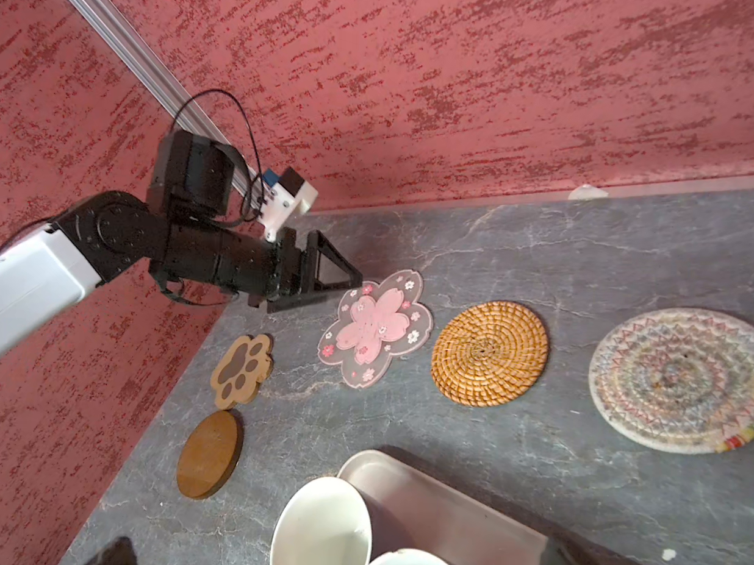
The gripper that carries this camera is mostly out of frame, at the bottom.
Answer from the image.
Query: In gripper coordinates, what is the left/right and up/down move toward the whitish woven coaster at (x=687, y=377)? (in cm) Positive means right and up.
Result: [24.7, -6.8]
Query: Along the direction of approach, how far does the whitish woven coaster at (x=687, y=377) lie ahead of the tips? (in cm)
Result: 17.3
